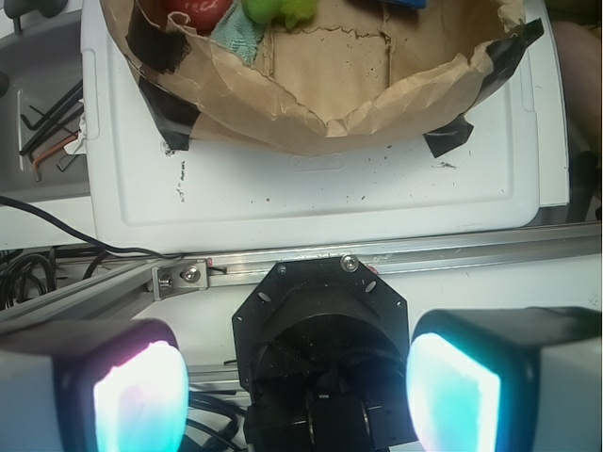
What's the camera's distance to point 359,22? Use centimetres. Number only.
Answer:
27.8
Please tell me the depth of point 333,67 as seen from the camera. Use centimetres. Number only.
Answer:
28.0
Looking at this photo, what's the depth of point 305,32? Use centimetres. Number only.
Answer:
27.9
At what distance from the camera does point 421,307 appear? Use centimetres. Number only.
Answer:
29.9
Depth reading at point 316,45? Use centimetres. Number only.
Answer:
28.0
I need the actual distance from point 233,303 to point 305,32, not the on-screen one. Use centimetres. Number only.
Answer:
26.8
